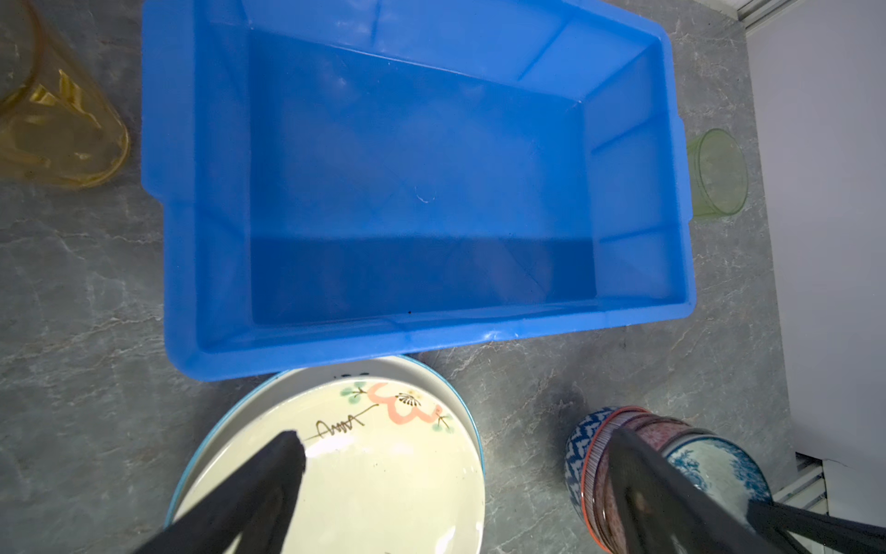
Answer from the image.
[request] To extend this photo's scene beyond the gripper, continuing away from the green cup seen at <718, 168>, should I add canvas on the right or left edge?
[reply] Left
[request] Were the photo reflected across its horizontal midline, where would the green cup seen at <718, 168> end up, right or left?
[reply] Right
